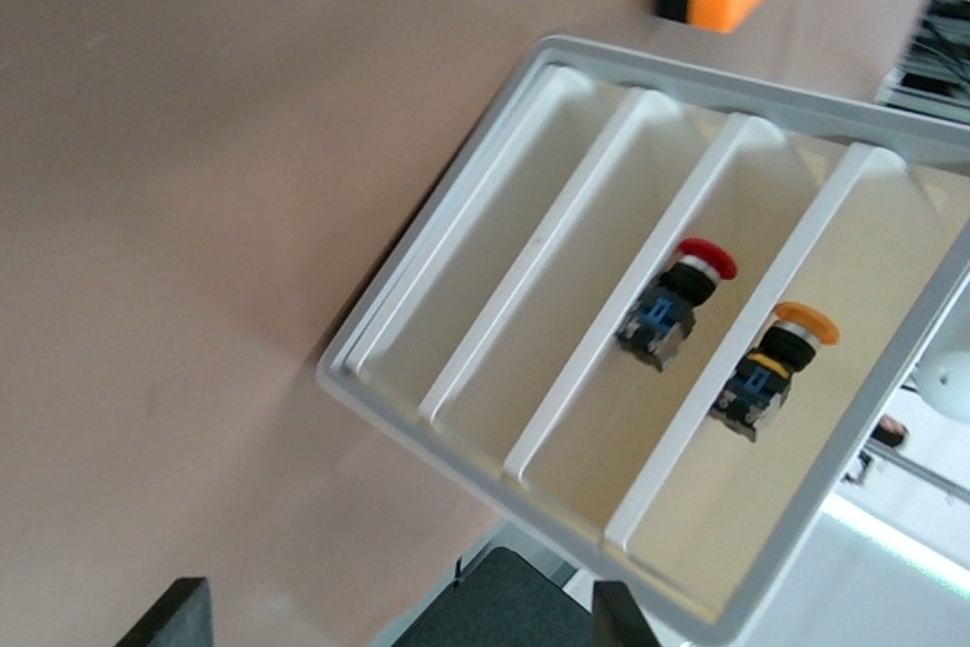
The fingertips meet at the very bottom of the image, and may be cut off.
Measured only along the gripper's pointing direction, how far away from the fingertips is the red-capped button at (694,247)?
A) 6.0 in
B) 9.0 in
B)
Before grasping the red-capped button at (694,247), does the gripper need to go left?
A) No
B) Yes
A)
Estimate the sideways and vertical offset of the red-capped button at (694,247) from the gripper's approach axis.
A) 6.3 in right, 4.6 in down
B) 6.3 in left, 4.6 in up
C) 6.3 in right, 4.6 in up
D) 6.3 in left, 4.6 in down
C)
